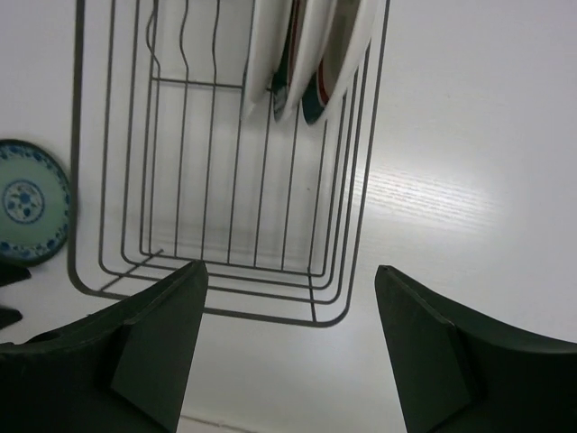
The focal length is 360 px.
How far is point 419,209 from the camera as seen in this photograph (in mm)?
394

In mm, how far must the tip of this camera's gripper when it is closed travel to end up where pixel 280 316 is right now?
285

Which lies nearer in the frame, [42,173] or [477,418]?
[477,418]

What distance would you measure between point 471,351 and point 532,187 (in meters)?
0.391

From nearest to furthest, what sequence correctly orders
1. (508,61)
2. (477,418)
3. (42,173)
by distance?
(477,418) < (508,61) < (42,173)

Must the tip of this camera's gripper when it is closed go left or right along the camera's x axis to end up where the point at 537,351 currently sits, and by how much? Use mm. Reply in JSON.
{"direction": "right", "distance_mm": 43}

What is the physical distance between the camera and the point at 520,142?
379 millimetres

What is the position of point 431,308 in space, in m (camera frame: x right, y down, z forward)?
(0.037, 0.023, 0.095)

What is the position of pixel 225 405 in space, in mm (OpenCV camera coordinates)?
(-86, 228, 436)

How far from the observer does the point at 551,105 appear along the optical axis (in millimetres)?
374

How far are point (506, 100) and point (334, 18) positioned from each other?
0.815 ft

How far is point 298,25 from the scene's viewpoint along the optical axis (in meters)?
0.223

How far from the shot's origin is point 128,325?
0.270ft

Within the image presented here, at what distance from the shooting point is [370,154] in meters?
0.391

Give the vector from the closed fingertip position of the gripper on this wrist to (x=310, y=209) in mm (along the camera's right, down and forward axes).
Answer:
(20, -34, 252)

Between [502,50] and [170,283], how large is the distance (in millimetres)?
416

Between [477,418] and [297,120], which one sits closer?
[477,418]

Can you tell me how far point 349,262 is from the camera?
40.4 cm

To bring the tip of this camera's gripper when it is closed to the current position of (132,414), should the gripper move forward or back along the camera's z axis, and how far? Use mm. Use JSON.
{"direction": "back", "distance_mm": 66}

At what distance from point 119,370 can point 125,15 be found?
0.439 m

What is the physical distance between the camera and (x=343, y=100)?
1.256 ft

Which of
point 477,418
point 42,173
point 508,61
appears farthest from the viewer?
point 42,173

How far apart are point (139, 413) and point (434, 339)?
0.246 ft

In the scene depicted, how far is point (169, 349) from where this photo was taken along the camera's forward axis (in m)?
0.105

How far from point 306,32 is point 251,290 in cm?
28.9

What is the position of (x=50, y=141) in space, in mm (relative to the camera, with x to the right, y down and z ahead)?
(-289, -94, 416)

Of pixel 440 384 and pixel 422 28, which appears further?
pixel 422 28
